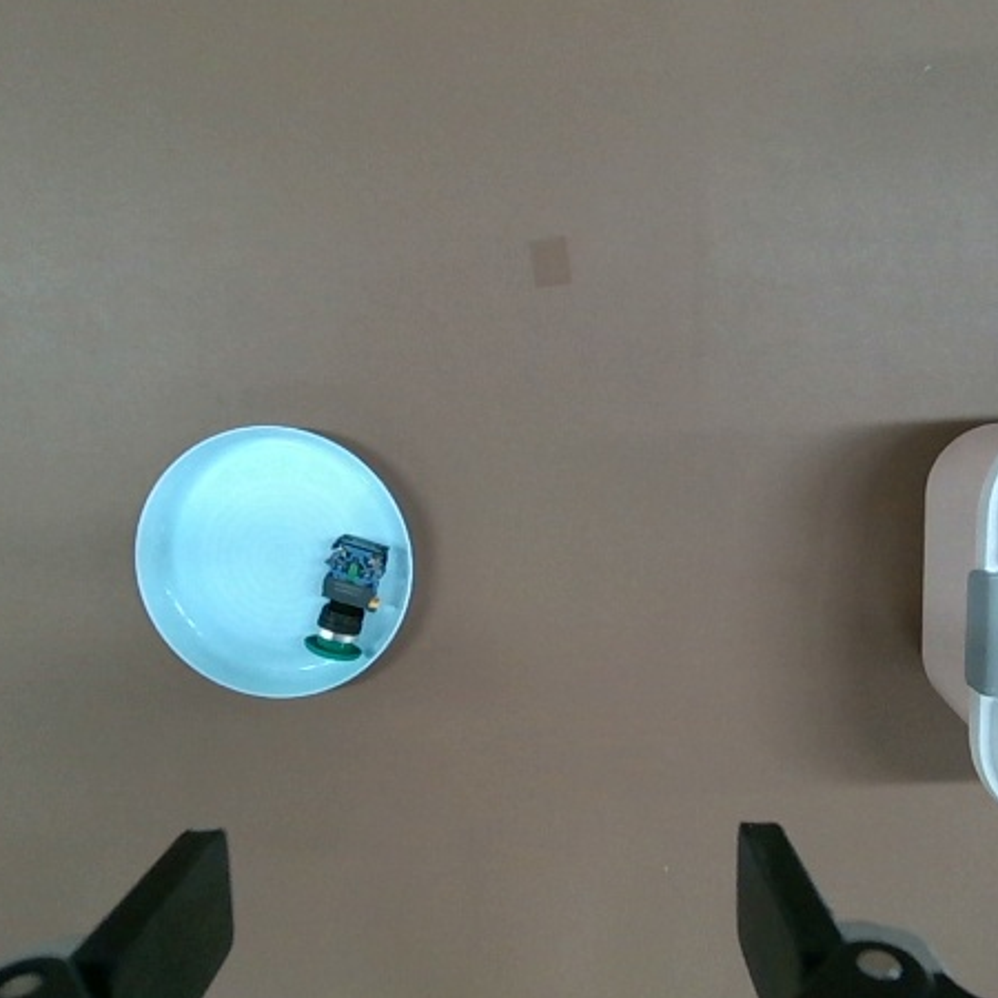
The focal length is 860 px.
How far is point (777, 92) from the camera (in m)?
0.532
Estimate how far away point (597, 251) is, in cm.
54.9
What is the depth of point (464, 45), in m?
0.530
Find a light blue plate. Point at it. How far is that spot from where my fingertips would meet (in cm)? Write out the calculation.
Where the fingertips would meet: pixel (490, 842), depth ≈ 16.4 cm
Light blue plate: pixel (242, 520), depth ≈ 57.8 cm
Ahead = object depth - fingertip depth = 57.8 - 16.4 = 41.4 cm
Right of the fingertips ≈ -19.2 cm
Down from the fingertips ≈ -6.0 cm
Distance = sqrt(ahead^2 + right^2 + down^2) = sqrt(41.4^2 + (-19.2)^2 + (-6.0)^2) = 46.0 cm
